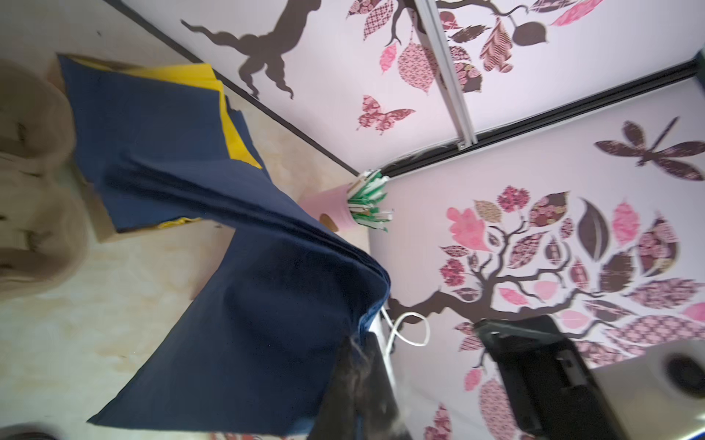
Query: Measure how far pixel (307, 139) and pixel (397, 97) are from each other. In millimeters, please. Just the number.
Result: 293
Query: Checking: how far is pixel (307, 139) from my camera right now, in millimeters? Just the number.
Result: 771
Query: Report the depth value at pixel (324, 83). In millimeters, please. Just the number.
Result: 624
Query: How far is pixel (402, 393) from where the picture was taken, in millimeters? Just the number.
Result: 813
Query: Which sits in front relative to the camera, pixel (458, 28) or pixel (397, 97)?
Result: pixel (458, 28)
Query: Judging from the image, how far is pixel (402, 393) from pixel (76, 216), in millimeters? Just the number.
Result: 908
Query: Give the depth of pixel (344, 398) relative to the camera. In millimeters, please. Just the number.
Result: 63
